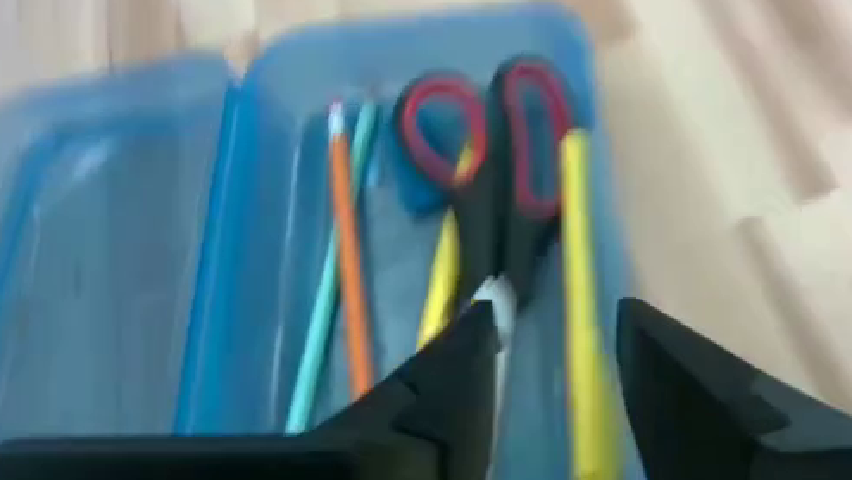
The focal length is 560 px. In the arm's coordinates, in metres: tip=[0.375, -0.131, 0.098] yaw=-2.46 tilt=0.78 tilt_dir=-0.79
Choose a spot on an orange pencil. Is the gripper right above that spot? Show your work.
Orange pencil: at (347, 258)
Spot straight below the gripper: (558, 397)
Offset right in the image ~ -0.082 m
Offset up in the image ~ 0.053 m
Image right, in the arm's axes = (cos(yaw), sin(yaw)) = (cos(-2.46), sin(-2.46)) = (-0.777, -0.630)
Image up, in the arm's axes = (-sin(yaw), cos(yaw)) = (0.630, -0.777)
Move = offset right * image right + offset up * image up = -0.082 * (-0.777, -0.630) + 0.053 * (0.630, -0.777) = (0.097, 0.010) m
Target = tip + move = (0.375, -0.131) + (0.097, 0.010) = (0.472, -0.121) m
Length of the move = sqrt(0.097**2 + 0.010**2) = 0.098 m
Lined up (within 0.02 m)? 0.098 >= 0.02, so no
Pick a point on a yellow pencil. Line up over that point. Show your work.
Yellow pencil: at (582, 344)
Spot straight below the gripper: (558, 397)
Offset right in the image ~ 0.009 m
Offset up in the image ~ 0.016 m
Image right, in the arm's axes = (cos(yaw), sin(yaw)) = (cos(-2.46), sin(-2.46)) = (-0.777, -0.630)
Image up, in the arm's axes = (-sin(yaw), cos(yaw)) = (0.630, -0.777)
Move = offset right * image right + offset up * image up = 0.009 * (-0.777, -0.630) + 0.016 * (0.630, -0.777) = (0.003, -0.018) m
Target = tip + move = (0.375, -0.131) + (0.003, -0.018) = (0.378, -0.149) m
Length of the move = sqrt(0.003**2 + (-0.018)**2) = 0.018 m
Lined up before the move (within 0.02 m)? 0.018 < 0.02, so yes
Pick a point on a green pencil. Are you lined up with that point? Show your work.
Green pencil: at (319, 337)
Spot straight below the gripper: (558, 397)
Offset right in the image ~ -0.092 m
Offset up in the image ~ 0.023 m
Image right, in the arm's axes = (cos(yaw), sin(yaw)) = (cos(-2.46), sin(-2.46)) = (-0.777, -0.630)
Image up, in the arm's axes = (-sin(yaw), cos(yaw)) = (0.630, -0.777)
Move = offset right * image right + offset up * image up = -0.092 * (-0.777, -0.630) + 0.023 * (0.630, -0.777) = (0.086, 0.040) m
Target = tip + move = (0.375, -0.131) + (0.086, 0.040) = (0.461, -0.091) m
Length of the move = sqrt(0.086**2 + 0.040**2) = 0.095 m
Lined up (within 0.02 m)? 0.095 >= 0.02, so no
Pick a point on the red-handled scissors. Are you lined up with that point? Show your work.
Red-handled scissors: at (490, 121)
Spot straight below the gripper: (558, 397)
Offset right in the image ~ -0.023 m
Offset up in the image ~ 0.105 m
Image right, in the arm's axes = (cos(yaw), sin(yaw)) = (cos(-2.46), sin(-2.46)) = (-0.777, -0.630)
Image up, in the arm's axes = (-sin(yaw), cos(yaw)) = (0.630, -0.777)
Move = offset right * image right + offset up * image up = -0.023 * (-0.777, -0.630) + 0.105 * (0.630, -0.777) = (0.084, -0.067) m
Target = tip + move = (0.375, -0.131) + (0.084, -0.067) = (0.459, -0.198) m
Length of the move = sqrt(0.084**2 + (-0.067)**2) = 0.107 m
Lined up (within 0.02 m)? 0.107 >= 0.02, so no
